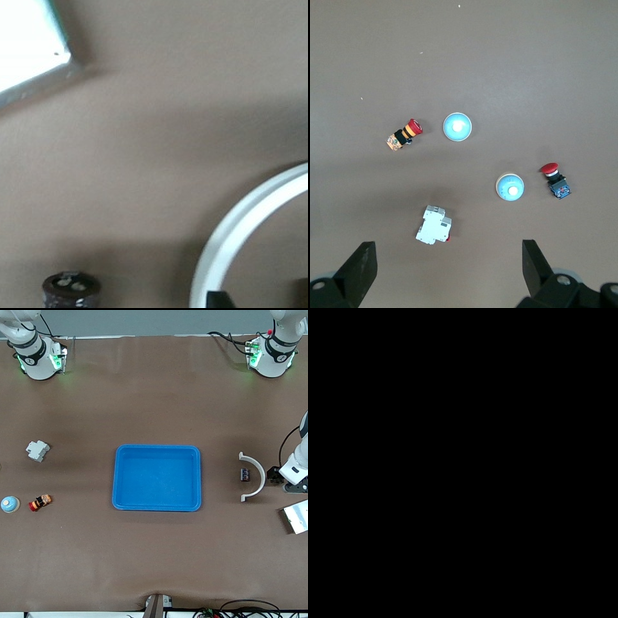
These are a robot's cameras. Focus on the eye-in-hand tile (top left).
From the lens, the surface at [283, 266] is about 22.9 cm away.
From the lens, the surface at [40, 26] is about 17.7 cm away.
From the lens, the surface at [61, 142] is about 22.0 cm away.
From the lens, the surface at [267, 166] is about 22.4 cm away.
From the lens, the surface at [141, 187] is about 22.3 cm away.
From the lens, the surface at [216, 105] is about 22.0 cm away.
